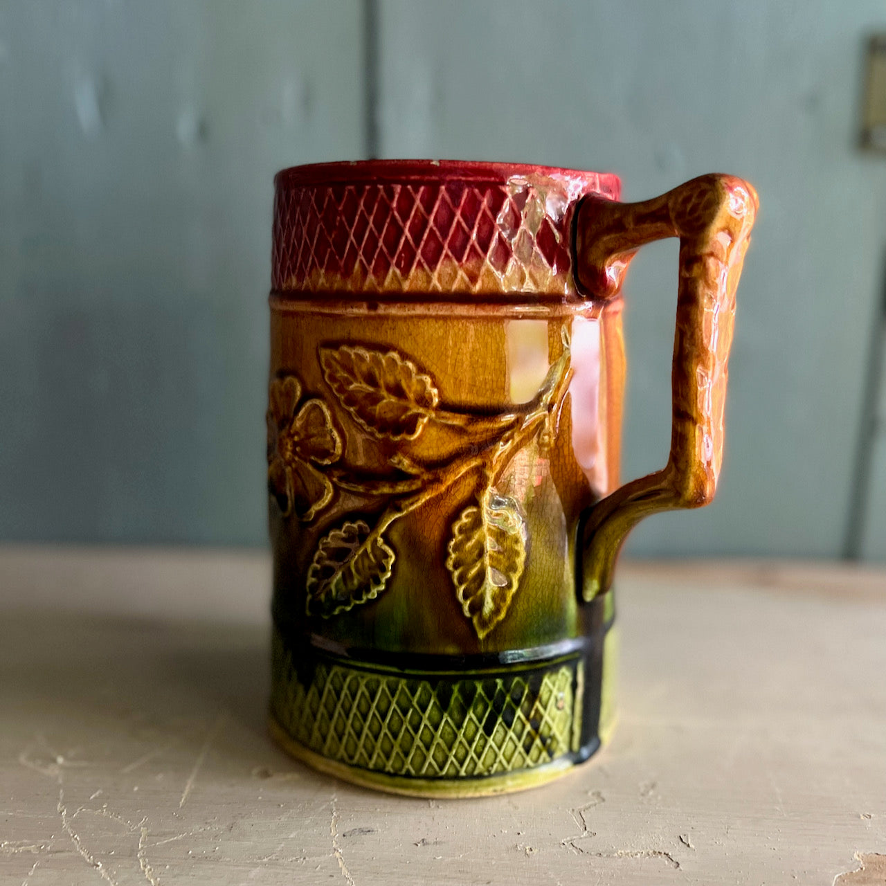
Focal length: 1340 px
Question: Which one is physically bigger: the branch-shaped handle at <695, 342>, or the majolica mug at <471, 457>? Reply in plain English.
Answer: Physically, out of the majolica mug at <471, 457> and the branch-shaped handle at <695, 342>, the larger is the majolica mug.

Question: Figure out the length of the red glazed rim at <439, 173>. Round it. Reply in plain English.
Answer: The real-world length of the red glazed rim at <439, 173> comes to approximately 8 centimeters.

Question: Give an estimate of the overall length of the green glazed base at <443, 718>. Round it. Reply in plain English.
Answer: From one end to the other, the green glazed base at <443, 718> is roughly 9 centimeters.

